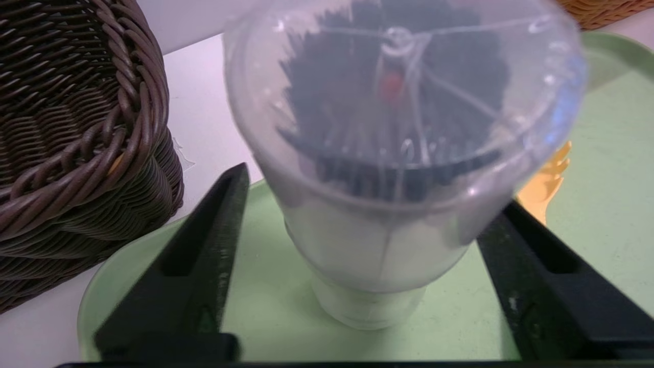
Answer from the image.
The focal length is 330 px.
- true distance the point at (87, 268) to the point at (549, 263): 22.0 cm.
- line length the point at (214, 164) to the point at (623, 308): 20.7 cm.
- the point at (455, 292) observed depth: 16.5 cm.
